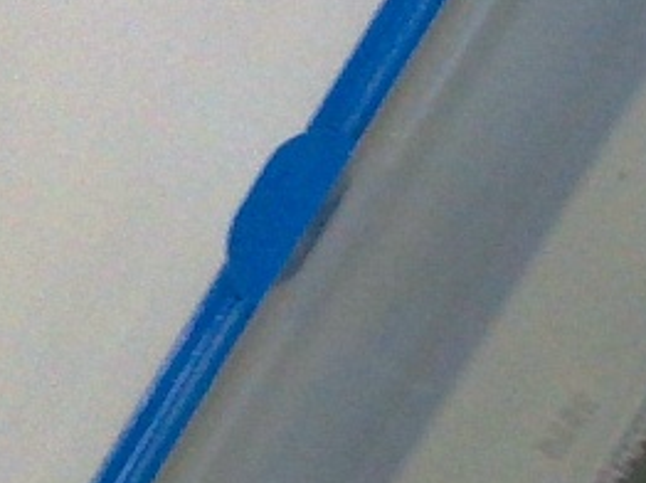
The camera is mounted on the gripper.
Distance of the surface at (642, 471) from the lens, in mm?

About 137 mm.

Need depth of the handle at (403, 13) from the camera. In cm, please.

Looks like 45.5 cm.

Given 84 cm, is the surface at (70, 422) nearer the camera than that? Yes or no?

Yes.

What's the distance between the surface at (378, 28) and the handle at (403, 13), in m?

roughly 0.013 m

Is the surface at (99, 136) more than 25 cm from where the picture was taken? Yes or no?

Yes.

